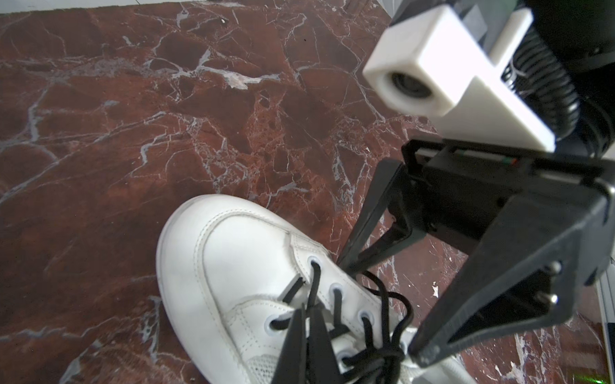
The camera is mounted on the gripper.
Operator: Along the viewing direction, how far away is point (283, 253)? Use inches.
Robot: 5.3 in, roughly.
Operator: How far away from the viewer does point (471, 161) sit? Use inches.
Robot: It's about 4.8 in away.
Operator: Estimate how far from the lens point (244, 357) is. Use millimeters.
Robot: Depth: 110 mm.
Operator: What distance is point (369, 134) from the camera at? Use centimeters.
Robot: Estimated at 30.0 cm.
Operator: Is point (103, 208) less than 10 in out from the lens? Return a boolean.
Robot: true
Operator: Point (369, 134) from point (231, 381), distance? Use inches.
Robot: Looks like 10.7 in.
